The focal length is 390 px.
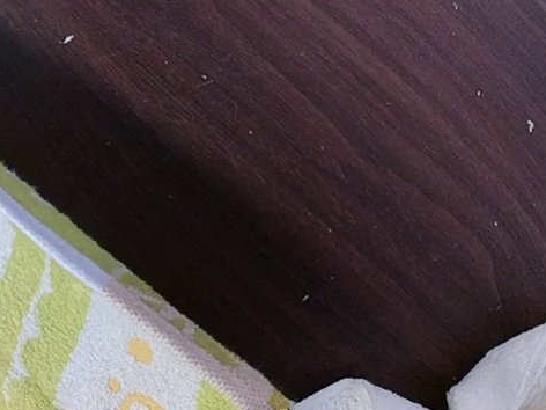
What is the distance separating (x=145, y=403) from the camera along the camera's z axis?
0.129 metres

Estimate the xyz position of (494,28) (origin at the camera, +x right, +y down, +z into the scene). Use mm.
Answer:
(113, -92, 166)

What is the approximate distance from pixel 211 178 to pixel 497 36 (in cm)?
15.9

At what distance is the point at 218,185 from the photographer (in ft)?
0.503

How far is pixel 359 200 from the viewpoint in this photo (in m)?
0.154

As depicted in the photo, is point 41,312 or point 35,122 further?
point 35,122

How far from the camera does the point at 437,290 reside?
0.497 ft

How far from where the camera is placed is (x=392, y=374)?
148 mm

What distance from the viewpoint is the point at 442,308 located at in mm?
151

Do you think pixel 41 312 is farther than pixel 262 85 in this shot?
No

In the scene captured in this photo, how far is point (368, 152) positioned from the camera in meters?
0.157

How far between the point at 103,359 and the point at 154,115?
0.099 meters

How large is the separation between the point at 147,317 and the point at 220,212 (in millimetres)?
58

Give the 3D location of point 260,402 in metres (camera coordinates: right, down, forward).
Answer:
(-0.003, 0.050, 0.091)

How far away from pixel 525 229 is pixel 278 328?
0.398 feet

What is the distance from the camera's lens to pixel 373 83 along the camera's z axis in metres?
0.160

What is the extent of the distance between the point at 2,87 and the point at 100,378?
0.144 meters

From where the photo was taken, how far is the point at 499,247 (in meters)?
0.154

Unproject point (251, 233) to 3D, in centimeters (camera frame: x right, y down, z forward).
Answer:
(-0.8, 1.1, 15.2)

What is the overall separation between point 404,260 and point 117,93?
0.458 feet
